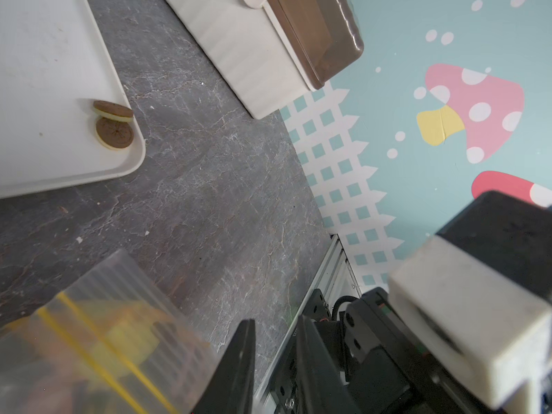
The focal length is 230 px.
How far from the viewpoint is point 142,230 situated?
0.225m

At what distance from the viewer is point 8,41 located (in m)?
0.174

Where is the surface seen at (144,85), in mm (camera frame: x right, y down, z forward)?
(-155, -135, 266)

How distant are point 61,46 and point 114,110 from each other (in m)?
0.074

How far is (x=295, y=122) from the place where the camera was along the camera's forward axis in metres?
0.595

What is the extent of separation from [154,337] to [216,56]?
1.223 feet

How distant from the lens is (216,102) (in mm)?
371

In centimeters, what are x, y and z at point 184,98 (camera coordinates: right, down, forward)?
(-12.6, -14.2, 31.5)

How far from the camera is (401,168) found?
0.523 metres

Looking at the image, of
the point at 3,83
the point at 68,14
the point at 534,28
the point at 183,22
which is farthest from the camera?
the point at 534,28

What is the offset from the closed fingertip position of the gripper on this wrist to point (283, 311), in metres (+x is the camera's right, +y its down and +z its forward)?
(0.012, 0.106, 0.274)

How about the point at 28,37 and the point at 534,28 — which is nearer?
the point at 28,37

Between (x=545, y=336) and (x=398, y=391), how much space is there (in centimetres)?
7.9

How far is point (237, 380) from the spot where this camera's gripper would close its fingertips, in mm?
33

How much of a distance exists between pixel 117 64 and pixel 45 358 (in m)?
0.257

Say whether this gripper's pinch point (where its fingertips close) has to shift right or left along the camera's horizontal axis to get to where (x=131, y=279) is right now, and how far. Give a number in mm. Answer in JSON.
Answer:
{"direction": "left", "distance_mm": 128}

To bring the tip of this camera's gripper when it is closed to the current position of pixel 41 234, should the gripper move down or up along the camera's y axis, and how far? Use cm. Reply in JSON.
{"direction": "up", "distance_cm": 3.0}

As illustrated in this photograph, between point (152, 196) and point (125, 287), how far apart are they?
0.283 ft

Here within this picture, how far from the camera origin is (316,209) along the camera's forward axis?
583 mm

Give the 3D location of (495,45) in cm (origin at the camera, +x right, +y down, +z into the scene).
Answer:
(38.3, -26.6, 39.9)

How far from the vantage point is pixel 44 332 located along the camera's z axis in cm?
15.6

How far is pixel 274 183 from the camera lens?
0.450 meters

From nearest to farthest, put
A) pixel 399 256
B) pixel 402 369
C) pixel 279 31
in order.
pixel 402 369 → pixel 279 31 → pixel 399 256

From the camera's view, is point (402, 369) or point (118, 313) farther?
point (118, 313)

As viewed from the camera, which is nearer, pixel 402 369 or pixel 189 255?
pixel 402 369

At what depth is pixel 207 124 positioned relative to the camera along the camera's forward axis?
0.338 meters

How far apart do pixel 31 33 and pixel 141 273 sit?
0.210 m
